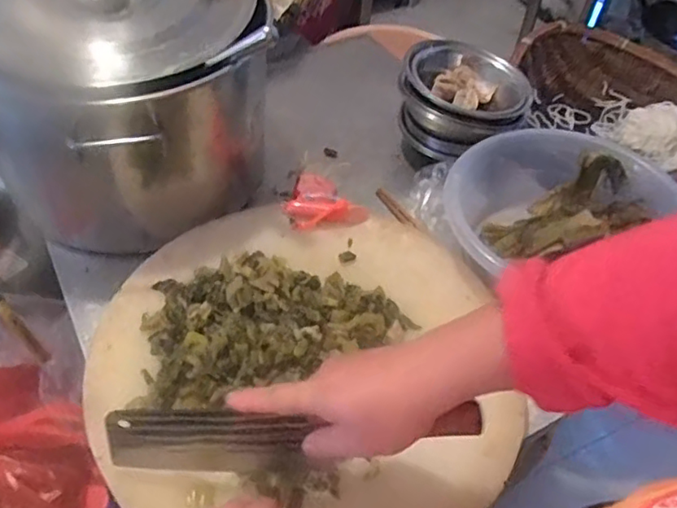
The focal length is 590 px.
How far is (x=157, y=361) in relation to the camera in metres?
0.550

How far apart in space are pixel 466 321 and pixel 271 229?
0.348m

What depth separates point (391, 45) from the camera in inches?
58.83

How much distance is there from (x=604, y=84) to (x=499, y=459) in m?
0.879

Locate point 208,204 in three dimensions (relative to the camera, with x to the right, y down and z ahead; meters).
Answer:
(-0.159, -0.060, 0.721)

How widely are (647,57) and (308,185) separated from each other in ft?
2.556

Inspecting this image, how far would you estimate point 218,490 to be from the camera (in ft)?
1.571

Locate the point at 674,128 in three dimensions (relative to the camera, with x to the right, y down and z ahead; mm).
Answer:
(568, -213, 1020)

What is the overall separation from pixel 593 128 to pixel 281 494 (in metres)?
0.890

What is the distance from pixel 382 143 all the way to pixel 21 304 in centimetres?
63.7

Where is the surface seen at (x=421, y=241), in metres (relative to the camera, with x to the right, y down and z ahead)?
(0.096, -0.015, 0.686)

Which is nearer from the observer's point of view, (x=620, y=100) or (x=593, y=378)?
(x=593, y=378)

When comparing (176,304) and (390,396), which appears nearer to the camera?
(390,396)

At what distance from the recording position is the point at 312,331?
0.539 metres

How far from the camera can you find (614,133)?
3.483 ft

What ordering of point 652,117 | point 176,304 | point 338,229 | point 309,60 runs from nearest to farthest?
1. point 176,304
2. point 338,229
3. point 309,60
4. point 652,117

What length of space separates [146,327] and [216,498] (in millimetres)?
184

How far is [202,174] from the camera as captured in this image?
702 millimetres

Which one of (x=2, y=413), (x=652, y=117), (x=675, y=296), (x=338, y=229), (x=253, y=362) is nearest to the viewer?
(x=675, y=296)

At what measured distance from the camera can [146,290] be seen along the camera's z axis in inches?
23.89

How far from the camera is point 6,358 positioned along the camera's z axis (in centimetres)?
97.0

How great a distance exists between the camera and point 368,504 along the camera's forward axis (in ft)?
1.572

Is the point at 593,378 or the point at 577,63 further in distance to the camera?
the point at 577,63
